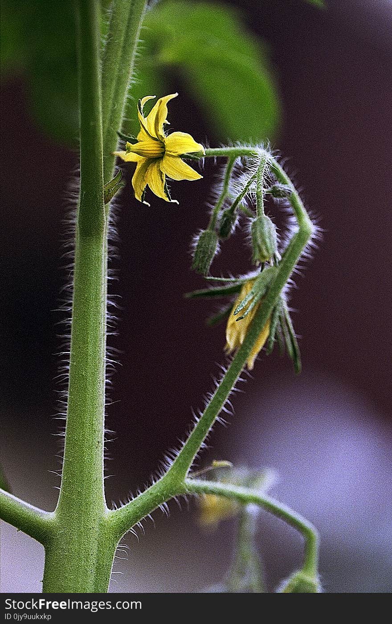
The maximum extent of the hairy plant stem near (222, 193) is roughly 1.6 centimetres.
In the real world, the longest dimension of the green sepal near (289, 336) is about 1.6 centimetres.
